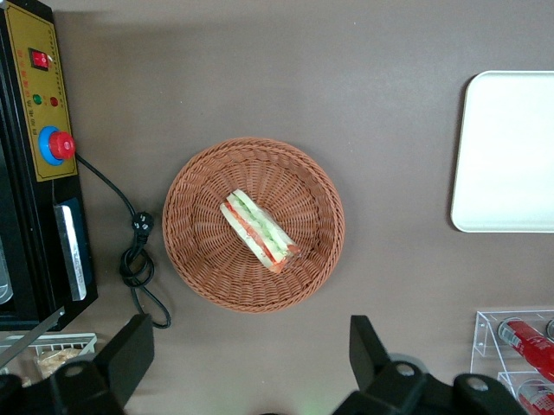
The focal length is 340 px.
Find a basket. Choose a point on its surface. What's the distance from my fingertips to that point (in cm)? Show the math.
Where the fingertips would meet: pixel (254, 319), depth ~ 16.3 cm
Basket: pixel (281, 179), depth ~ 55.7 cm
Ahead = object depth - fingertip depth = 55.7 - 16.3 = 39.4 cm
Right of the fingertips ~ 1.6 cm
Down from the fingertips ~ -10.7 cm
Distance = sqrt(ahead**2 + right**2 + down**2) = sqrt(39.4**2 + 1.6**2 + (-10.7)**2) = 40.9 cm
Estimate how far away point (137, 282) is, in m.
0.60
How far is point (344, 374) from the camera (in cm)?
66.2
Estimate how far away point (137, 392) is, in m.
0.68
